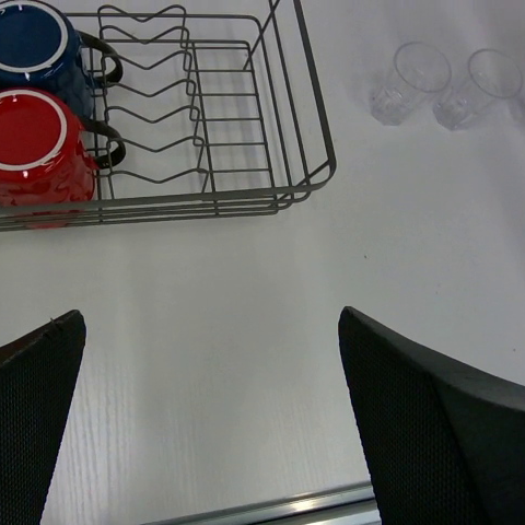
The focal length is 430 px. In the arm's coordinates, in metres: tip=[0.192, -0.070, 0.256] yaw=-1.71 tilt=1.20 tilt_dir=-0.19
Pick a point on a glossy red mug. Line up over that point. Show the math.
Glossy red mug: at (26, 143)
Going straight down, the gripper lands at: (173, 371)
Offset right in the image ≈ -0.117 m
Offset up in the image ≈ 0.152 m
Image right, in the arm's axes = (cos(yaw), sin(yaw)) = (cos(-1.71), sin(-1.71)) = (-0.139, -0.990)
Image up, in the arm's axes = (-sin(yaw), cos(yaw)) = (0.990, -0.139)
Move = offset right × image right + offset up × image up = -0.117 × (-0.139, -0.990) + 0.152 × (0.990, -0.139) = (0.167, 0.095) m
New position = tip + move = (0.192, -0.070) + (0.167, 0.095) = (0.359, 0.025) m
Distance to move = √(0.167² + 0.095²) = 0.192 m
Lined up already (within 0.02 m)? 0.192 ≥ 0.02, so no
